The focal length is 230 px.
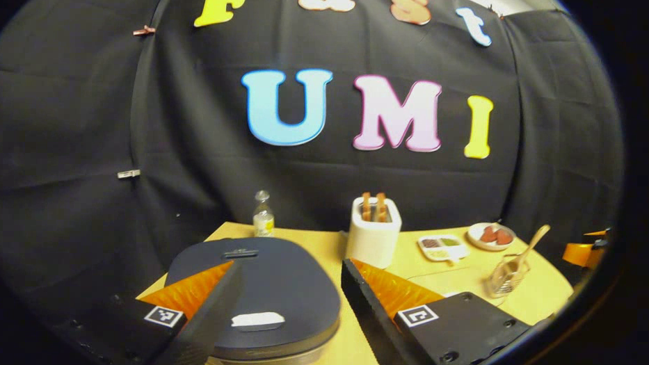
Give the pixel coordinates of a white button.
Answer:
(257,320)

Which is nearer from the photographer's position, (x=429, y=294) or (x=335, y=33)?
(x=429, y=294)

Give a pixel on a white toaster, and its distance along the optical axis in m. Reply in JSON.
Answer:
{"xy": [373, 231], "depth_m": 0.525}

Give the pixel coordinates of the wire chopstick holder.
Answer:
(506, 275)

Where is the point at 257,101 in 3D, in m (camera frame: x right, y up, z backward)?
(-0.236, 0.329, -0.716)

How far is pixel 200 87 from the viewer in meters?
0.683

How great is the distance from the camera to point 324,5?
623 millimetres

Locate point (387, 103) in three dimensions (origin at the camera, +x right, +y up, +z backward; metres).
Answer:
(0.239, 0.319, -0.740)

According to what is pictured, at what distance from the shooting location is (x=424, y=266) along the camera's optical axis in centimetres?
56.8

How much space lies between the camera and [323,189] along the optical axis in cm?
80.0

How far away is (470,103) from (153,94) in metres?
1.337

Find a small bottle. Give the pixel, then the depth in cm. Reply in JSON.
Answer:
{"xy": [263, 214], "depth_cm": 66.6}

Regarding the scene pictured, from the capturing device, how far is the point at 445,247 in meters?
0.638

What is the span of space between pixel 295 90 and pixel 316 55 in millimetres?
174

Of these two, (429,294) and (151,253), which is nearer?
(429,294)

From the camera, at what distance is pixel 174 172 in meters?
0.737

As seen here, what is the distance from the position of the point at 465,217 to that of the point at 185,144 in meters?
1.235

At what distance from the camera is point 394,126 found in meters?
0.761

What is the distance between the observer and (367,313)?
0.306 ft

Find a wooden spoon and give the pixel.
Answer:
[532, 243]

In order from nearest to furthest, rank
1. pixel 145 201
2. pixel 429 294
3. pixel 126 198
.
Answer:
pixel 429 294, pixel 126 198, pixel 145 201

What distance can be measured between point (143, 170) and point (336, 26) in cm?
103.4
